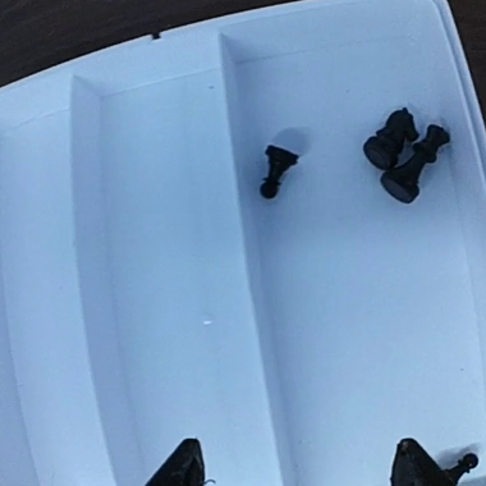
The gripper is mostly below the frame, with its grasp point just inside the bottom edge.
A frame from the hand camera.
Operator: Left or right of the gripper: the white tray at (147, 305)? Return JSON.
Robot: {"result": "left"}
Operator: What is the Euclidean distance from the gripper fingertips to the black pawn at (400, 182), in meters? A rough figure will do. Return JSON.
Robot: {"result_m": 0.13}
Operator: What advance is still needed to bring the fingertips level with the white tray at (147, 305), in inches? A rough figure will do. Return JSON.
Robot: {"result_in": 4}
